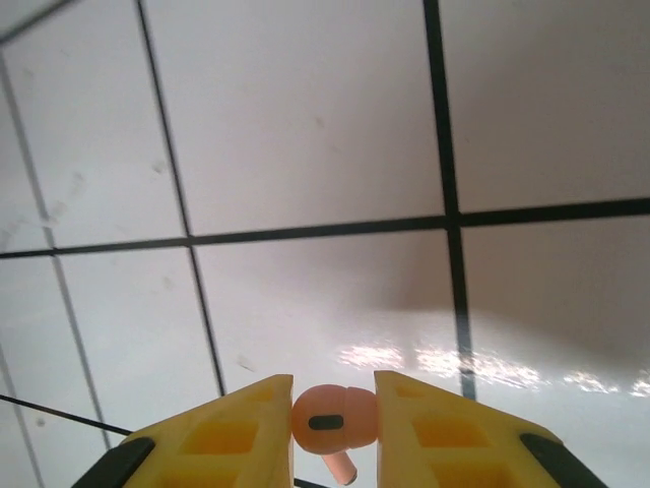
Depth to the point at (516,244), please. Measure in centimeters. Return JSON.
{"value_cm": 10}
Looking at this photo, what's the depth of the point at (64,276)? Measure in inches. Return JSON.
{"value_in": 8}
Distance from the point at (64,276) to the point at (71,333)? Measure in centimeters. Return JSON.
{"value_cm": 3}
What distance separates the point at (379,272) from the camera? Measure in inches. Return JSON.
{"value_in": 5}
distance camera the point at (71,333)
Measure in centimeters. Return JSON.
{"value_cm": 22}
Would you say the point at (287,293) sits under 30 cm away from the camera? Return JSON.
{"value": true}
